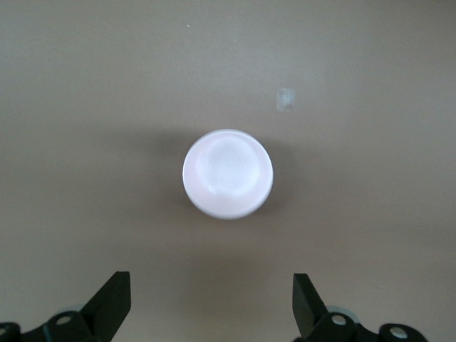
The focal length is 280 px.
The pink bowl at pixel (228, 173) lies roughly twenty-four centimetres from the fingertips.
